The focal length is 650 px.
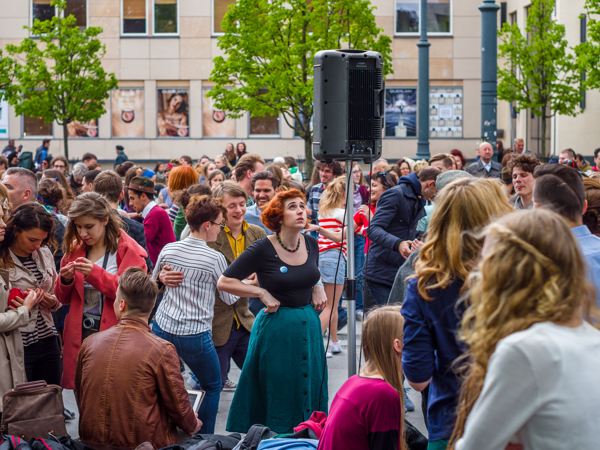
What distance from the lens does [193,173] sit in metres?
7.86

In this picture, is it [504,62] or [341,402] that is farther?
[504,62]

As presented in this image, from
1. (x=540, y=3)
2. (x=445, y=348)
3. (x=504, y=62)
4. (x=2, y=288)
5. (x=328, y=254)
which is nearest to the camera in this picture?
(x=445, y=348)

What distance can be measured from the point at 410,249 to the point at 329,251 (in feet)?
7.77

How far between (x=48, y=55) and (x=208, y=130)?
8.02 meters

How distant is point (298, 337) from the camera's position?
14.5 ft

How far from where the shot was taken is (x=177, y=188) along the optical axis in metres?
7.77

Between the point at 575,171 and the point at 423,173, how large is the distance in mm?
2832

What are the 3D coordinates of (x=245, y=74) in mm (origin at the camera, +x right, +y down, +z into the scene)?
(-1604, -4402, 18955)

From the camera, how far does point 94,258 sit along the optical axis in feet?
15.9

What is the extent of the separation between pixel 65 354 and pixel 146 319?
1185 mm

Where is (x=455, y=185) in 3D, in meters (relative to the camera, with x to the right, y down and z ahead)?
(0.64, -0.16, 2.68)

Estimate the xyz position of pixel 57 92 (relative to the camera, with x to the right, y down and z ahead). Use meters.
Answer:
(-7.96, -4.34, 21.04)

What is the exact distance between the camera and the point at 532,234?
5.88 feet

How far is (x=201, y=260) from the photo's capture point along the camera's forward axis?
470cm

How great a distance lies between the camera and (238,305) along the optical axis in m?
5.27

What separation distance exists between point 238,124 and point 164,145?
132 inches

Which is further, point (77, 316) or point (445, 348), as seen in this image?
point (77, 316)

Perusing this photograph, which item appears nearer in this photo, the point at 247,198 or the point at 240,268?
the point at 240,268

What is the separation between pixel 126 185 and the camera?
27.7 ft

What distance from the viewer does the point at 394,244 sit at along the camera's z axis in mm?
5463

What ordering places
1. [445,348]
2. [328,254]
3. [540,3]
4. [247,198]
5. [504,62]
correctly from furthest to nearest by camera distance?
[504,62]
[540,3]
[328,254]
[247,198]
[445,348]

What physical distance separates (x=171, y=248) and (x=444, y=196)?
2.62 metres
